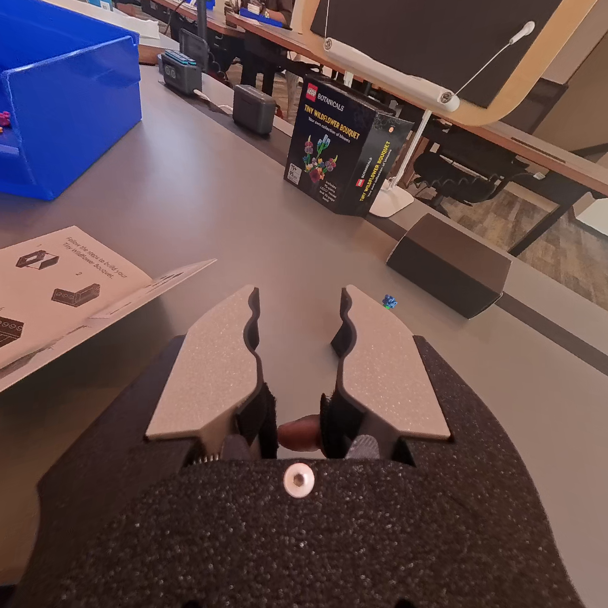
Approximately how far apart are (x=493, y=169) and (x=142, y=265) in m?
1.756

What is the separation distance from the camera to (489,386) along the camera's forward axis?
0.811 ft

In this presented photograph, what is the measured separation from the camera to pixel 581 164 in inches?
50.13

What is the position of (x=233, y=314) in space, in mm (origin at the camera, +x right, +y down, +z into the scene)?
(-28, 4, 102)

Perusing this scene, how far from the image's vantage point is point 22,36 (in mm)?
344

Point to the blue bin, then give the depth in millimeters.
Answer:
(66, 108), 239 millimeters

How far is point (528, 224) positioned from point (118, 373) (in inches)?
152.56

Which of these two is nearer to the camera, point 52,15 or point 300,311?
point 300,311

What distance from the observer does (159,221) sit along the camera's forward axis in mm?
273

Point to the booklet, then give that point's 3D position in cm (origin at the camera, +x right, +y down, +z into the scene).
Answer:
(75,296), at (-17.1, -0.6, 19.1)

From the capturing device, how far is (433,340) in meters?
0.268

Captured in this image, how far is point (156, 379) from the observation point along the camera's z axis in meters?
0.075

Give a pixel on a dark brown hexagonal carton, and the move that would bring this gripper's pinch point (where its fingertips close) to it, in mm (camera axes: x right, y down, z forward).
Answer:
(450, 266), offset (166, -34, 141)

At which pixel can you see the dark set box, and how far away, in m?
(342, 148), 0.334 m

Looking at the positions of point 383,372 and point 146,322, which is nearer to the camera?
point 383,372

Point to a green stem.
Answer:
[387, 307]

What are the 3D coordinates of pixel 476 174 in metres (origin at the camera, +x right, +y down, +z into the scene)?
(1.027, -0.772, 1.519)

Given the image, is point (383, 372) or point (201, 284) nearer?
point (383, 372)

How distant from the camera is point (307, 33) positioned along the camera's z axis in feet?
1.282

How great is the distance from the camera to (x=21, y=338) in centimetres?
16.3

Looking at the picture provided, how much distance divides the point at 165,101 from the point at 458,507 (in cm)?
68.6
